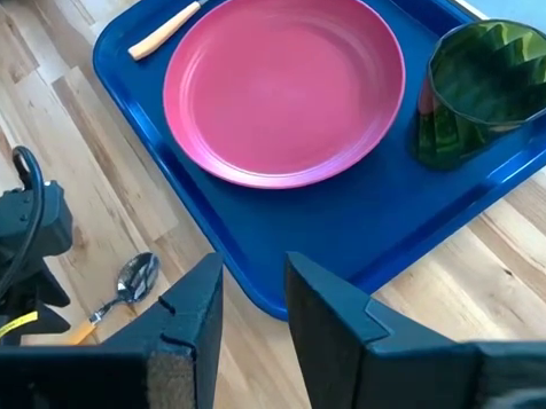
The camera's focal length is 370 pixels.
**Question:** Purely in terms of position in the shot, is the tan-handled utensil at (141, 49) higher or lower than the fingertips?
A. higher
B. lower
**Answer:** A.

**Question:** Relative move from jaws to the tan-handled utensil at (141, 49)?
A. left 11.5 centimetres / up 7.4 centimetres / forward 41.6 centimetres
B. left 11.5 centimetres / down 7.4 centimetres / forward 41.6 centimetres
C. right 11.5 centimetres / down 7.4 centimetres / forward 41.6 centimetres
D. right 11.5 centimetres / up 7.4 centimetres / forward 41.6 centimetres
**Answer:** A.

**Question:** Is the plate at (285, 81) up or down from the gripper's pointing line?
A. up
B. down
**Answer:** A.

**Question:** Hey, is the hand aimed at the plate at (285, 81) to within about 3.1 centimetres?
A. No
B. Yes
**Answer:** A.

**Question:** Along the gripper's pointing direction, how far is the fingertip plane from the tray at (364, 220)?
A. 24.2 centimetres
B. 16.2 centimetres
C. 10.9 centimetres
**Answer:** A.

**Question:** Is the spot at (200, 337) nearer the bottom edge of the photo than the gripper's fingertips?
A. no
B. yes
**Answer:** B.

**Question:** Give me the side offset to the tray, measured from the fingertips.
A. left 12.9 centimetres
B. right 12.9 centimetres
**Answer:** B.

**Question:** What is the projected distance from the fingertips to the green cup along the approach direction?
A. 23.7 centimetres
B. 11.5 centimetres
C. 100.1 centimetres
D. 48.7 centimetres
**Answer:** A.

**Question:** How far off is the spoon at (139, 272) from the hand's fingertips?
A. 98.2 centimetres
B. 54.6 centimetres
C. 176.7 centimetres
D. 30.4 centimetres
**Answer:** D.

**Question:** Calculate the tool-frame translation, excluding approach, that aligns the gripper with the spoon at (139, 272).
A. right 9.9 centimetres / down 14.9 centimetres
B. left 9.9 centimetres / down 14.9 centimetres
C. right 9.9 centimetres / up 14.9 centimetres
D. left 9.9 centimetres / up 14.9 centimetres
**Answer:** B.

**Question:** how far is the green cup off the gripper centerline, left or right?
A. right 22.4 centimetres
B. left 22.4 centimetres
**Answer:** A.

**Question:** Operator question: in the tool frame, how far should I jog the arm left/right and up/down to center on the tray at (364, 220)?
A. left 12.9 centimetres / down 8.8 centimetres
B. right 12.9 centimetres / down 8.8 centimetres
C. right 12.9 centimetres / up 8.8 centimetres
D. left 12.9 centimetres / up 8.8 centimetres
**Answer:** B.

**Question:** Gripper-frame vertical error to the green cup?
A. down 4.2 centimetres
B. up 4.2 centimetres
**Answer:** B.

